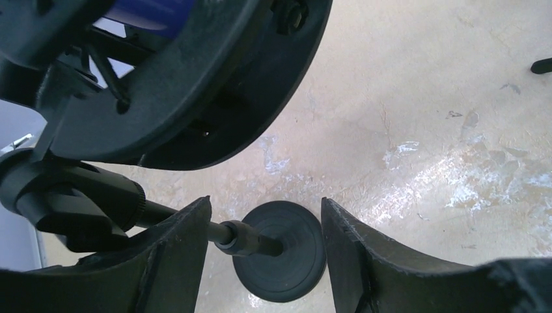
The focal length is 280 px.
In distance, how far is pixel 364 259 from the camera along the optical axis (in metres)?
0.078

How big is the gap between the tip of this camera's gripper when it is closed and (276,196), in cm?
19.8

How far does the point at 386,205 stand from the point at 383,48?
0.697 ft

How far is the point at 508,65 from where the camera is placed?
0.331 meters

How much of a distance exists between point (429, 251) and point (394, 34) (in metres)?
0.282

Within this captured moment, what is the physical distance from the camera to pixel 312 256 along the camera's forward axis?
0.299 meters

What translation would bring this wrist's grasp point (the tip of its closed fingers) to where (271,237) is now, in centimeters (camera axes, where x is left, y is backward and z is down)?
(0.2, -16.6, 6.3)

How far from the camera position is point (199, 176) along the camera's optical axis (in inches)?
14.93

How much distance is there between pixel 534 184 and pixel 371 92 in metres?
0.197

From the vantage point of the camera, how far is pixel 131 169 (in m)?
0.411

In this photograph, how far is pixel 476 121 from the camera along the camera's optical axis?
1.046 ft

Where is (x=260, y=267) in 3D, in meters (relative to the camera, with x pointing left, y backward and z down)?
(0.022, -0.306, 0.119)

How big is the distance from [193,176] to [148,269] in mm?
316

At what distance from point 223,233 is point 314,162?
191 millimetres

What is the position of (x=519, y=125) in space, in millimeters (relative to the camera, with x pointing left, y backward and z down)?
(-265, -306, -37)

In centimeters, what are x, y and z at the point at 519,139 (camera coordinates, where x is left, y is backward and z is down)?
(-26.1, -30.2, -2.1)

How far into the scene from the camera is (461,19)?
0.364 m

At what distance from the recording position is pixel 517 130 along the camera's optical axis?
305mm

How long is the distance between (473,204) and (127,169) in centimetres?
44.7

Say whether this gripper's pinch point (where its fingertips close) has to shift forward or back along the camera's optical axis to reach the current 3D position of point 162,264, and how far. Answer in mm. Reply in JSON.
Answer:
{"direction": "back", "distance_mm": 64}

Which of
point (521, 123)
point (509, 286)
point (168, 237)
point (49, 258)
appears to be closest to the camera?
point (509, 286)

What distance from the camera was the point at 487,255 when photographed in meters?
0.275

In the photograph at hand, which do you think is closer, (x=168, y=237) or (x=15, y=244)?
(x=168, y=237)

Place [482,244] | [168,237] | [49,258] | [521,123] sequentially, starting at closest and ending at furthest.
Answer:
[168,237], [482,244], [521,123], [49,258]

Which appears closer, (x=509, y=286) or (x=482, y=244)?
(x=509, y=286)

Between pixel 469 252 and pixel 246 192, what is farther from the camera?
pixel 246 192

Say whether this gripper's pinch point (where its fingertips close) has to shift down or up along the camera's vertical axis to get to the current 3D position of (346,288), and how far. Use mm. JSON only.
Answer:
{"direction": "down", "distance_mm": 21}
